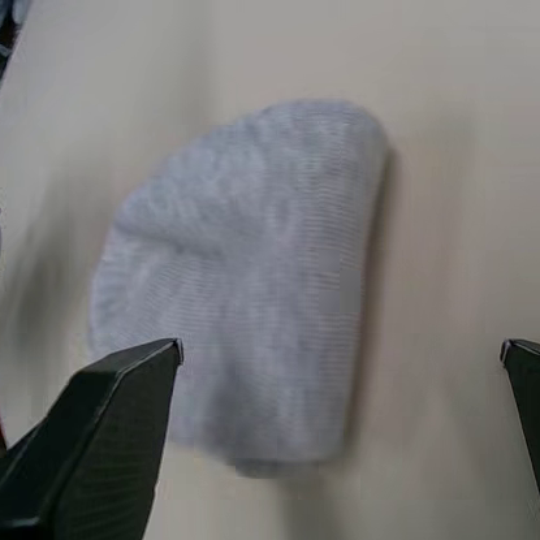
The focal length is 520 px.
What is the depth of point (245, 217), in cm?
13.4
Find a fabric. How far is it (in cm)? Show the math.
Location: (276, 182)
Edge pixels: (205, 450), (256, 113)
Apparent size = sqrt((256 - 205)^2 + (450 - 113)^2) = 341 px
Actual size: about 9.0 cm
Depth = focal length * actual size / apparent size = 520 * 9.0 / 341 = 13.7 cm
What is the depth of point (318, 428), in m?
0.116
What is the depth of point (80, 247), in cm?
30.3
